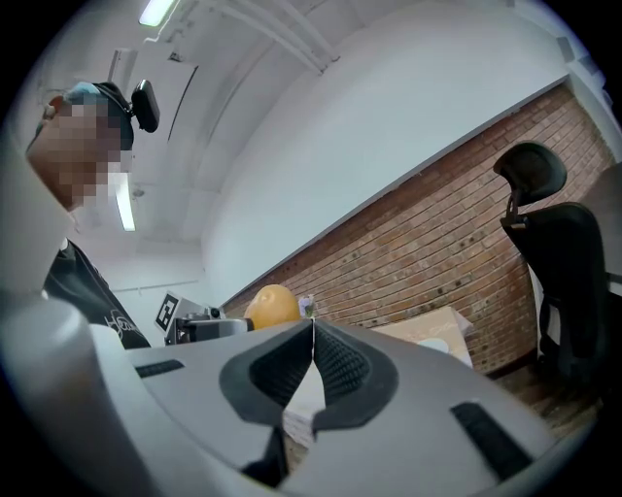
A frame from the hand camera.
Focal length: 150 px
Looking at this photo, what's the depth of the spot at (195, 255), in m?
I'd say 2.929 metres.
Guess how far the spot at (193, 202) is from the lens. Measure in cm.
Roughly 214.6 centimetres.
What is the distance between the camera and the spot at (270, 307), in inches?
6.1 inches, roughly.
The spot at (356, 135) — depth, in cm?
79.1 centimetres from the camera.
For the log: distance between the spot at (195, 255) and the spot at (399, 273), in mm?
I'd say 3909 millimetres.
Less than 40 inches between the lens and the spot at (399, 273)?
yes
